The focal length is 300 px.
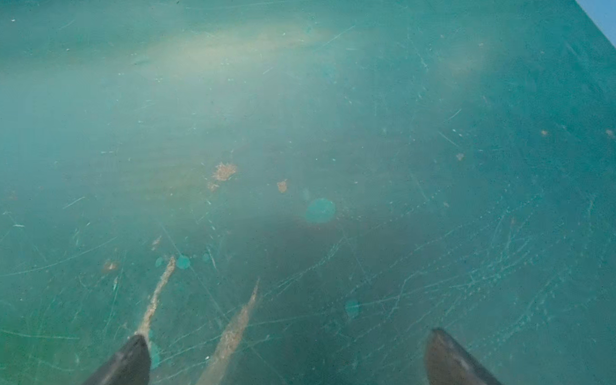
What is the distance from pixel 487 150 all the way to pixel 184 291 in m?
0.204

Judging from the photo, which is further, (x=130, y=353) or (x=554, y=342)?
(x=554, y=342)

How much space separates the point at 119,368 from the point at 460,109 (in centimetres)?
23.3

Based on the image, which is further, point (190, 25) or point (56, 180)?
point (190, 25)

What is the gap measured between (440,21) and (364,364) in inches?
9.94

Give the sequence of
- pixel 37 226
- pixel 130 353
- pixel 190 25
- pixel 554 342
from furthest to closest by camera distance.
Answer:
pixel 190 25 > pixel 37 226 > pixel 554 342 > pixel 130 353

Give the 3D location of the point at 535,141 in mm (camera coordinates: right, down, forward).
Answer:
(146, -32, 210)

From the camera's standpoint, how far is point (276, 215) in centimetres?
18.9

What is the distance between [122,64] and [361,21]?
0.212 meters

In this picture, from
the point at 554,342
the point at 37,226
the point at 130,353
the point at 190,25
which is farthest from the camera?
the point at 190,25

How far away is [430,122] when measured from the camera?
21.7 cm

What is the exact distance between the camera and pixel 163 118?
221mm

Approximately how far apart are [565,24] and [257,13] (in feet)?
0.837

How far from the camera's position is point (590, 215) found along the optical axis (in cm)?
18.9

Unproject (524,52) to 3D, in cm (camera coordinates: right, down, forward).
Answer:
(16.5, -10.1, 24.5)

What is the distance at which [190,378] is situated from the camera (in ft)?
0.502

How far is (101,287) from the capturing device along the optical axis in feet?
0.559

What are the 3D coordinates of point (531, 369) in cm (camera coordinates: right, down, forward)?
(10.3, 7.7, 15.7)

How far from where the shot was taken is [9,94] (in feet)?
0.766

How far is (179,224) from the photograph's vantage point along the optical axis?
187 mm

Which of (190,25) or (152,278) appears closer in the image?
(152,278)

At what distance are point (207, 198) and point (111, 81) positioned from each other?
142mm

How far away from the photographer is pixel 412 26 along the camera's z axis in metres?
0.260
